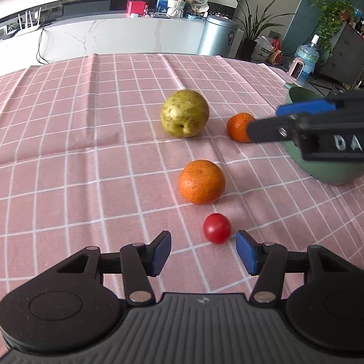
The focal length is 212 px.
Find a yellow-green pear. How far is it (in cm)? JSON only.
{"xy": [184, 113], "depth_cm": 23.8}
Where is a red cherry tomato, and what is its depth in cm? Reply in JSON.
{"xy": [216, 228], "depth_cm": 19.5}
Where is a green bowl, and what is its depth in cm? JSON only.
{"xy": [332, 174], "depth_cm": 26.6}
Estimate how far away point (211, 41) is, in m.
1.325
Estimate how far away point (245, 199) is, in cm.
24.8
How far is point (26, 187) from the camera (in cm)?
17.9
